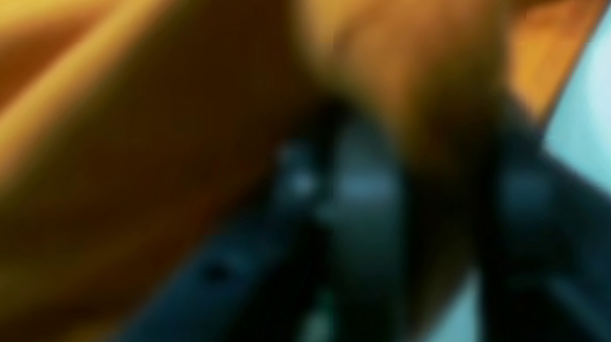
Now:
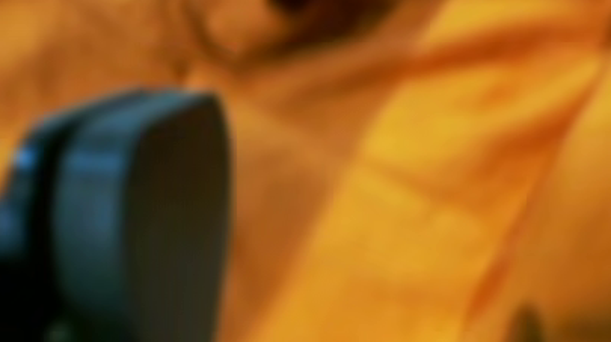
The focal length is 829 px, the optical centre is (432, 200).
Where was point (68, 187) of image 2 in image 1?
moved
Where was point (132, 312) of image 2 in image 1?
on the gripper
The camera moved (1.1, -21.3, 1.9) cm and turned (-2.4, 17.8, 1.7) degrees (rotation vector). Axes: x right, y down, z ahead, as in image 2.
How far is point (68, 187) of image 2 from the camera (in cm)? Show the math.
In image 1: it moved, so can't triangulate
Estimated depth ≈ 7.7 cm
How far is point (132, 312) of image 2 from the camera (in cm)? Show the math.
In image 1: it moves with the camera, so can't triangulate
Estimated depth ≈ 8.0 cm
